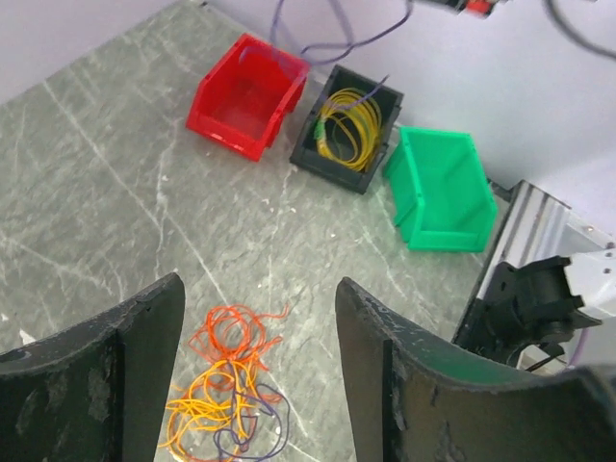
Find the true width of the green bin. 14.0 cm
